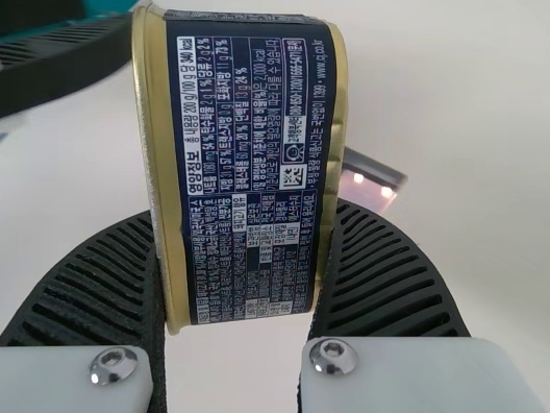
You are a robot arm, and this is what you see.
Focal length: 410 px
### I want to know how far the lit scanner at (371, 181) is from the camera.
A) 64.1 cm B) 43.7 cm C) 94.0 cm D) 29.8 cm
D)

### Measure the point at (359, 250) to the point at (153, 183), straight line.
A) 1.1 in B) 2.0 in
B)

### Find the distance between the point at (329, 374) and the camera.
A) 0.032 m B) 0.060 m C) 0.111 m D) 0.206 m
B)

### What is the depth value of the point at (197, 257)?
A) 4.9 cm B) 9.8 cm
B)

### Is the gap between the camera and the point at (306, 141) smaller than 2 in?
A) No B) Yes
A)

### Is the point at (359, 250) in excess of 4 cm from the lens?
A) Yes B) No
A)

